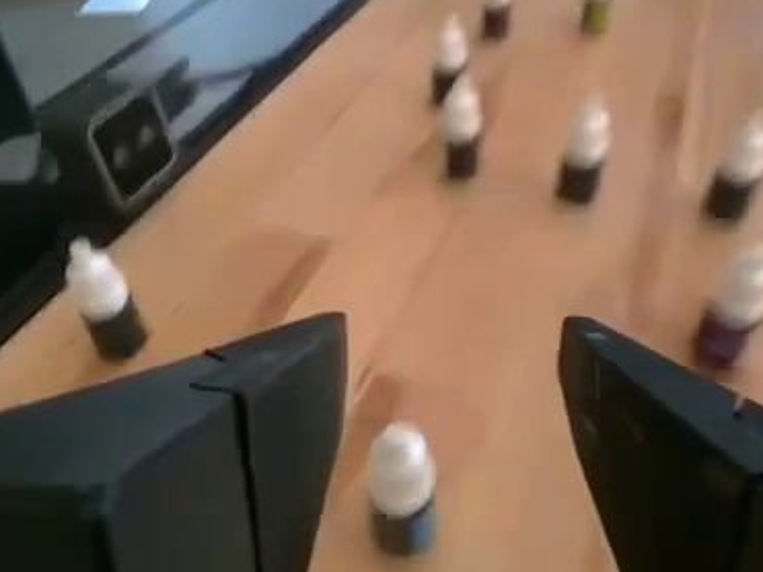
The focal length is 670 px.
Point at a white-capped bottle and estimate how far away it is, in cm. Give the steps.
Location: (95, 280)
Edges: (78, 309), (128, 286)
Size in pixels = sqrt((128 - 78)^2 + (309 - 286)^2) = 55 px
Physical size ≈ 1.8 cm
Distance from the camera = focal length * physical size / size in pixels = 670 * 1.8 / 55 = 21.9 cm
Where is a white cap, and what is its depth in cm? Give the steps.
Location: (402, 470)
Edges: (369, 470), (434, 470)
Size in pixels = 434 - 369 = 65 px
Physical size ≈ 1.7 cm
Distance from the camera = focal length * physical size / size in pixels = 670 * 1.7 / 65 = 17.5 cm
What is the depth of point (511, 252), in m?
0.28
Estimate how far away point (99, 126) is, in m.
0.28
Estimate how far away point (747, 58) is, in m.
0.41
